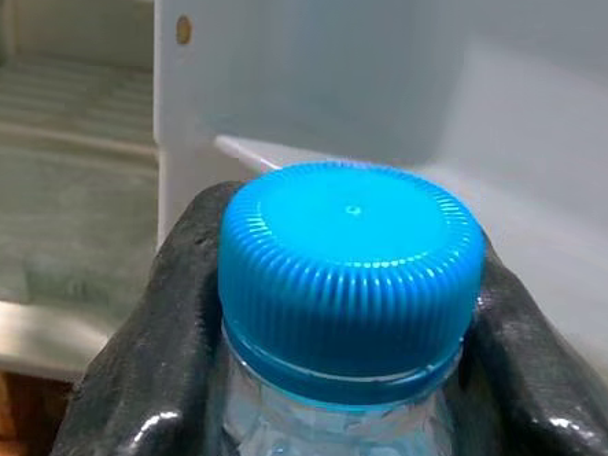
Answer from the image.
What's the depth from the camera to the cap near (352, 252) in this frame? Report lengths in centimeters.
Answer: 6.0 cm
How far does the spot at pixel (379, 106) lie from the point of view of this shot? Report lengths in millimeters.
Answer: 291 mm
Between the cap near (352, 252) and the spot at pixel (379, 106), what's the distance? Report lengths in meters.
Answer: 0.242 m
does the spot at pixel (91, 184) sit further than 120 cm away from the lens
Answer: no
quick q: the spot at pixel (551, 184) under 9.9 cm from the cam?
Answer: no
